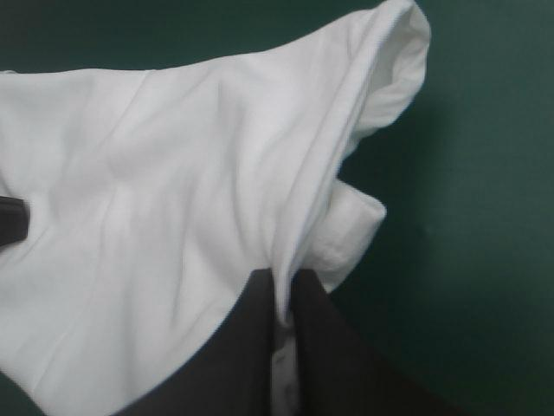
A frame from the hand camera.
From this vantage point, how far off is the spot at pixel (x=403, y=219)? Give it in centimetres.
Approx. 17.6 cm.
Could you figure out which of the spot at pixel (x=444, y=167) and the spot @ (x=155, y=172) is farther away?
The spot @ (x=155, y=172).
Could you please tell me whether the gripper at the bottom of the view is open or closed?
The gripper looks closed, with its dark fingers together.
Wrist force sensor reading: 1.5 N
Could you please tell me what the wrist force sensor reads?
It reads 1.5 N.
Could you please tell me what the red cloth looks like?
The cloth is white, not red.
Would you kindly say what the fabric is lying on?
The fabric is lying on a dark green surface.
